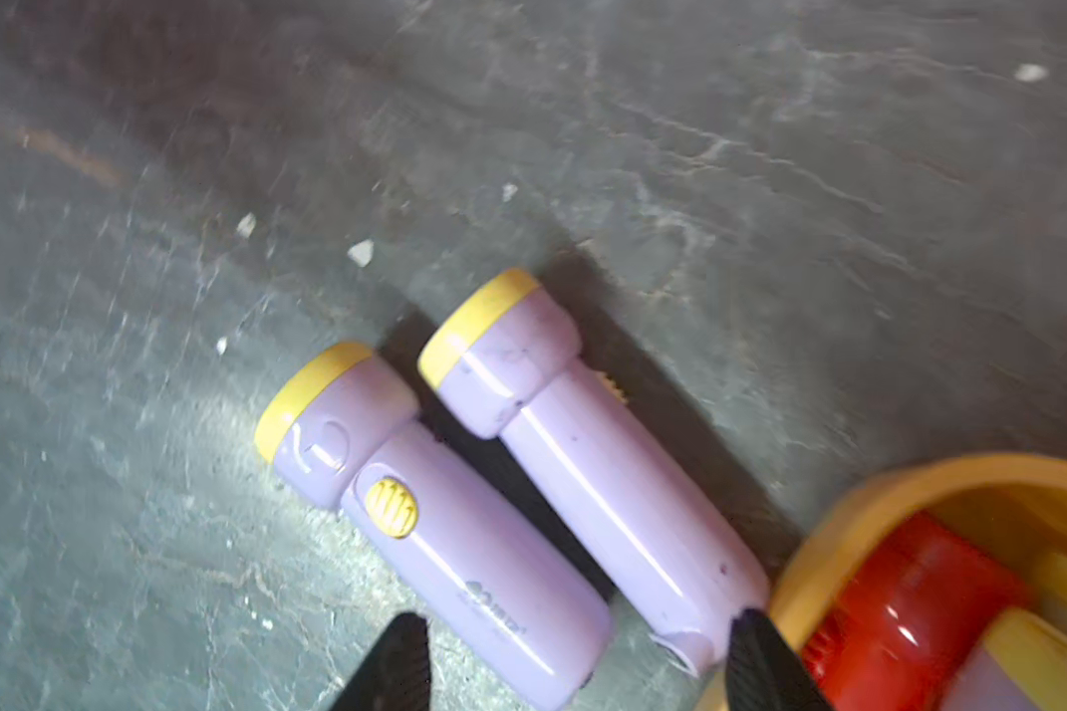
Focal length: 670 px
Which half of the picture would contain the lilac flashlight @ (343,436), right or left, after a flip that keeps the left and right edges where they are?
left
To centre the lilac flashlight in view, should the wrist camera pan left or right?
left
